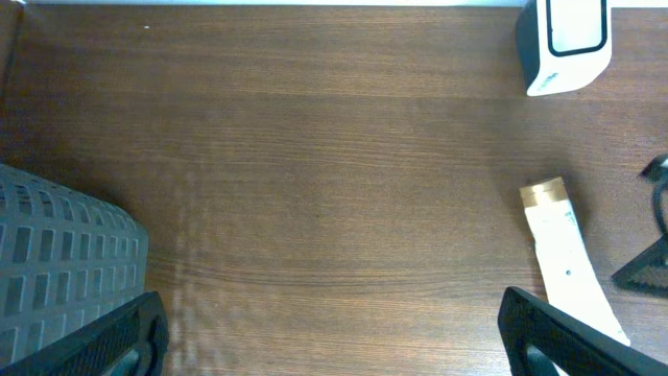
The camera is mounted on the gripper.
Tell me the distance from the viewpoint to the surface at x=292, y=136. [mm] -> 482
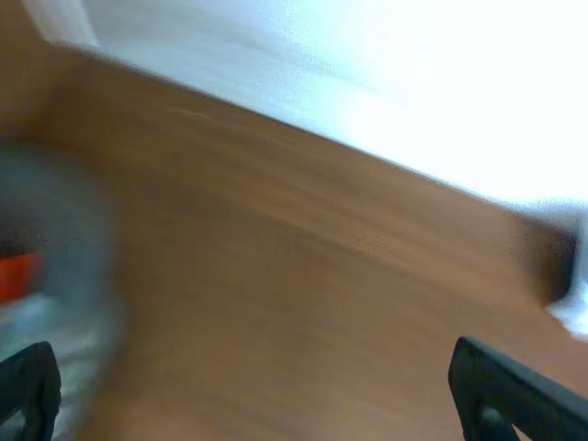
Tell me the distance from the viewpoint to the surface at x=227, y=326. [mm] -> 474
